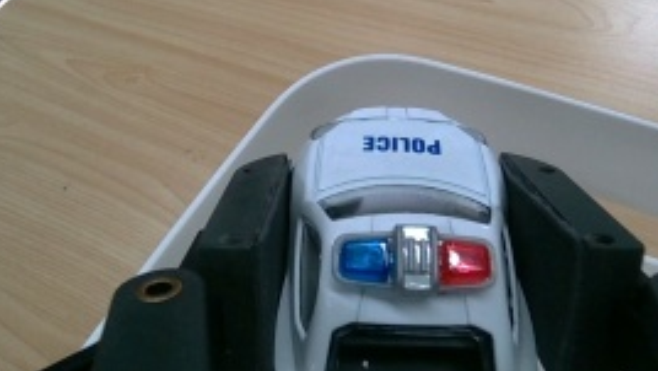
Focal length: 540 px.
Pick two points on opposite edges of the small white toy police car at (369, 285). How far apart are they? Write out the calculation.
True span ~ 3.6 cm
Edges: (286, 285), (516, 285)
Span in the image = 516 - 286 = 230 px
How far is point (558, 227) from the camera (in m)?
0.08
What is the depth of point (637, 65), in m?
0.34
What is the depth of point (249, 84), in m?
0.36
